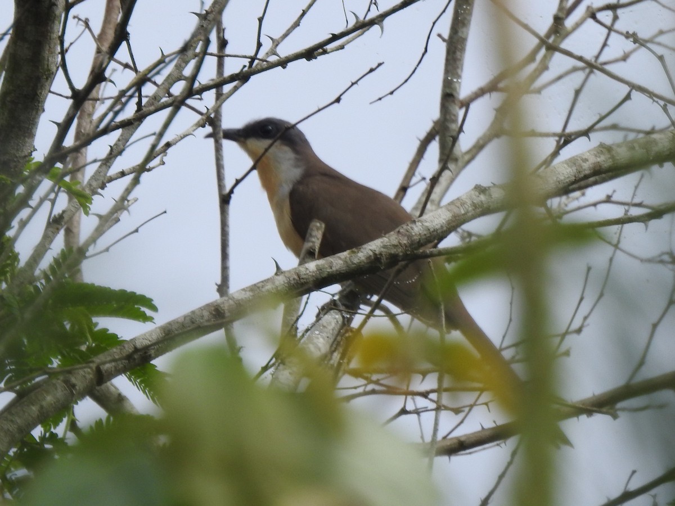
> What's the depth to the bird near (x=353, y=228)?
62.4 cm
